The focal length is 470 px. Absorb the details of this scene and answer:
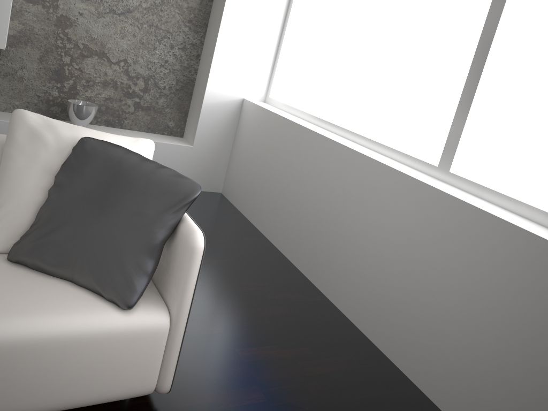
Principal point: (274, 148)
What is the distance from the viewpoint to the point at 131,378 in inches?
59.7

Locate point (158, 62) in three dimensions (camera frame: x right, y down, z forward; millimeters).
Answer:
(-959, -720, 3919)

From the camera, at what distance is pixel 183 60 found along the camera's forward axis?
4015 millimetres

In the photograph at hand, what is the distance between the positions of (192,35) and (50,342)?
9.99 feet

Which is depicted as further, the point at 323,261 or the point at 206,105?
the point at 206,105

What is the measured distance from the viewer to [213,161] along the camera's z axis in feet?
13.4

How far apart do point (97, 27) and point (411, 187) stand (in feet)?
8.78

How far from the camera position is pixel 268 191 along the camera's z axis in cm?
349

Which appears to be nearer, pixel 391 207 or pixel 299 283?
pixel 391 207

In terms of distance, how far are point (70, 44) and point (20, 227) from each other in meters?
2.29

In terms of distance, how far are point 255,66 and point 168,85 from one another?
2.48 feet

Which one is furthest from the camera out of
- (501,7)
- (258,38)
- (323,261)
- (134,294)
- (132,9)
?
(258,38)

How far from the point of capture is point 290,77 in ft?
13.8

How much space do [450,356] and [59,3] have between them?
3.38 metres

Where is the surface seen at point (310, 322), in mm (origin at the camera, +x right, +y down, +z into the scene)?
(190, 901, 2439)

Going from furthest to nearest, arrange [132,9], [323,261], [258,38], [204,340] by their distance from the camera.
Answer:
[258,38]
[132,9]
[323,261]
[204,340]

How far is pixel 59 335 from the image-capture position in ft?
4.44

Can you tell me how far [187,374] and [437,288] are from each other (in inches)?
44.6

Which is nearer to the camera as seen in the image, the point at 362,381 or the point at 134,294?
the point at 134,294

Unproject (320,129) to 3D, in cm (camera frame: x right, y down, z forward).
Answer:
(32, -14, 327)

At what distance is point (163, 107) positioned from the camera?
405 centimetres

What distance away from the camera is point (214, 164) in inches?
162

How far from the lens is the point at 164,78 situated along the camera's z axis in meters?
3.98
